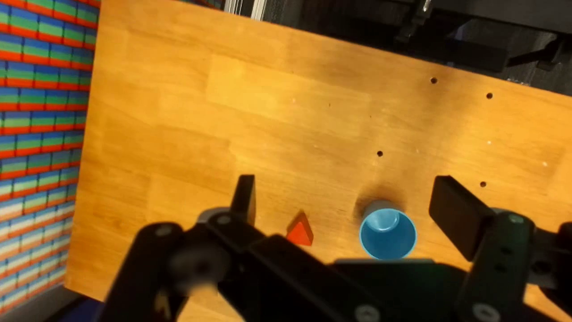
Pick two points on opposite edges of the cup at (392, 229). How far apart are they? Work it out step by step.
Physical size: about 8.2 cm
Edge pixels: (359, 229), (416, 229)
Size in the image = 416 - 359 = 57 px
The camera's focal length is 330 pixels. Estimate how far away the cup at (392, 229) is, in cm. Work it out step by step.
Depth = focal length * physical size / size in the image = 330 * 8.2 / 57 = 47.5 cm
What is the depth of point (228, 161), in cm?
58.0
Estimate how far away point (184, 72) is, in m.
0.562
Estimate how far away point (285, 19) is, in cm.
124.4
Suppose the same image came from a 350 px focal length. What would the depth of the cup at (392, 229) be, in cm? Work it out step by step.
Depth = focal length * physical size / size in the image = 350 * 8.2 / 57 = 50.4 cm
